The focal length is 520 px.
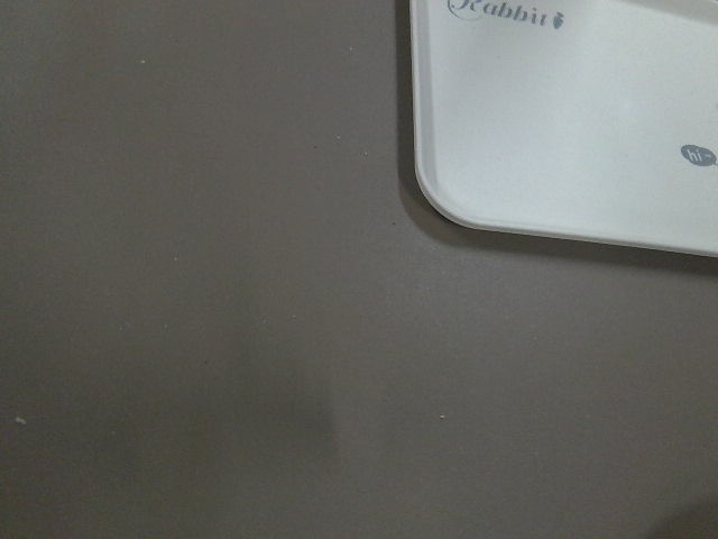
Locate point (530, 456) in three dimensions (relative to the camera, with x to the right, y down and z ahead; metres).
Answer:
(0.081, 0.087, 0.247)

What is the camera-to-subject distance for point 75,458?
0.671 ft

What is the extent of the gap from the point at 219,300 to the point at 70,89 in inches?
5.33

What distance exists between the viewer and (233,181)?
26.5 cm

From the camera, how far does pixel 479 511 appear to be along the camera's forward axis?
0.762 feet

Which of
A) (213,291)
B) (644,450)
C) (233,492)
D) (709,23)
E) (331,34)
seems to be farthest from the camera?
(709,23)

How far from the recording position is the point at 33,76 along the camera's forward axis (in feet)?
0.856

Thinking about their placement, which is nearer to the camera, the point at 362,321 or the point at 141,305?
the point at 141,305

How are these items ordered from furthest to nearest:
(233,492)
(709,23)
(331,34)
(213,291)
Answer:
(709,23) > (331,34) > (213,291) > (233,492)

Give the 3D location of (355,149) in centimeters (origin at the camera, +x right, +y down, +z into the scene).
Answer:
(-0.2, -6.8, 28.9)

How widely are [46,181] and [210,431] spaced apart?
14.0 centimetres

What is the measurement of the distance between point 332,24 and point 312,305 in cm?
18.2

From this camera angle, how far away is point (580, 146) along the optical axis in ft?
1.062

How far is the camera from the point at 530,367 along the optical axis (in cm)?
26.4

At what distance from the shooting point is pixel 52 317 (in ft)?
0.728

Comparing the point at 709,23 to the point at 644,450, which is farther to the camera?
the point at 709,23

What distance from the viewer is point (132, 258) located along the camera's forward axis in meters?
0.239

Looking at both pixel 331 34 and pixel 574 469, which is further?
pixel 331 34

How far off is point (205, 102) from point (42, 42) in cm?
8.8

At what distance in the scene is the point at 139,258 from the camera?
0.786ft

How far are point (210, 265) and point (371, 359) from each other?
0.289ft

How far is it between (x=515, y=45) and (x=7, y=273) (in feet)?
1.049

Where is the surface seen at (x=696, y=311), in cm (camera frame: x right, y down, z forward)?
(19.5, 2.3, 30.2)
